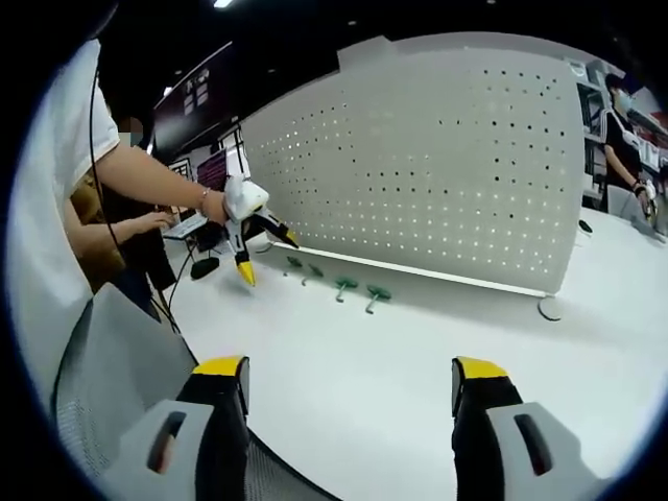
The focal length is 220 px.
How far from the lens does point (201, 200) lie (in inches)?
14.49

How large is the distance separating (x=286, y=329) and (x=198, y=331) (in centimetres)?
18.0

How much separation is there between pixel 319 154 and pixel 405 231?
21.5 cm

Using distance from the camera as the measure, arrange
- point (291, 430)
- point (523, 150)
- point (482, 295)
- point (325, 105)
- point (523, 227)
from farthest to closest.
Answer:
point (325, 105) → point (482, 295) → point (523, 227) → point (523, 150) → point (291, 430)

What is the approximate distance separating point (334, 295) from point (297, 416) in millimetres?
215

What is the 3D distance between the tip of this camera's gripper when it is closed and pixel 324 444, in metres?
0.130

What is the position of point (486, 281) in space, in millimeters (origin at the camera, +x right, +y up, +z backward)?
(232, -41, -312)

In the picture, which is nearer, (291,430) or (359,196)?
(291,430)

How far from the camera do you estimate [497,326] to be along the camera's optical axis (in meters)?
0.240

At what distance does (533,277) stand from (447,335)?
17.9 centimetres

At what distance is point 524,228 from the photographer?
0.787ft

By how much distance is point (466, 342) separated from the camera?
0.233 metres

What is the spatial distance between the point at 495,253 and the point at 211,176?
3.384 feet

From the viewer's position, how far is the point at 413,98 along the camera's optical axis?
24.7 centimetres

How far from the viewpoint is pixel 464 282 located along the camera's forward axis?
337 millimetres

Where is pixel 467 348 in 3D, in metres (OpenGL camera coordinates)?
(0.148, -0.112, -0.226)

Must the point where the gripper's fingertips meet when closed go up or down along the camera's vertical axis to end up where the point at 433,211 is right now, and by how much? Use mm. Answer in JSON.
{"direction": "up", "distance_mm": 125}

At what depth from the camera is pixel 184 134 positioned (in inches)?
24.52

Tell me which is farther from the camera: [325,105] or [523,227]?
[325,105]

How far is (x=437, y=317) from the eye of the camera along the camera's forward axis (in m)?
0.284

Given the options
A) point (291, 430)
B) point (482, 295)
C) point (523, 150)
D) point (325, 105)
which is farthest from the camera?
point (325, 105)

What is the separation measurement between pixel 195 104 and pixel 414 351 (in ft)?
3.337

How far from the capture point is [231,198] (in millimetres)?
346

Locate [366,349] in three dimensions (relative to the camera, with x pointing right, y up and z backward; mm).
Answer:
(25, -116, -259)

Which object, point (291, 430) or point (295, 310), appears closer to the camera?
point (291, 430)

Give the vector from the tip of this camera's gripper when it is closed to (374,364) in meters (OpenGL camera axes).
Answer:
(0.021, -0.071, -0.108)

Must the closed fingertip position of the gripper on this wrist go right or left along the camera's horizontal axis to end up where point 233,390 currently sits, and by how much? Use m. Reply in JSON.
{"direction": "left", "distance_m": 0.059}
